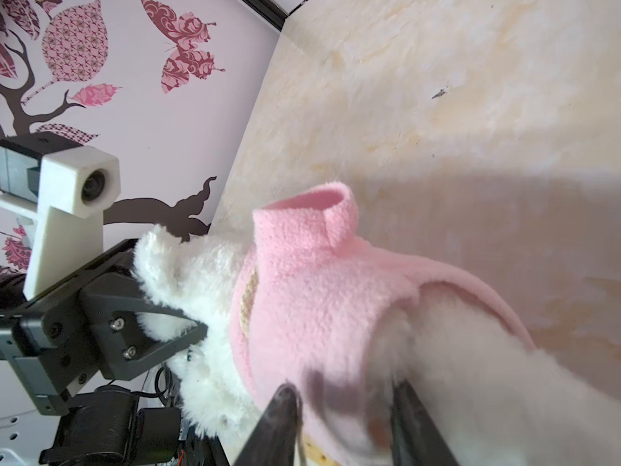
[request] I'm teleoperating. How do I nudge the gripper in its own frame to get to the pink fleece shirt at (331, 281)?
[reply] 0.2 cm to the left, 2.3 cm up, 2.2 cm forward
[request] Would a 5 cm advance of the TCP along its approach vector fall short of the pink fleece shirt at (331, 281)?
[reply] no
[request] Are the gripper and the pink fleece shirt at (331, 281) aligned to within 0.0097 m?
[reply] no
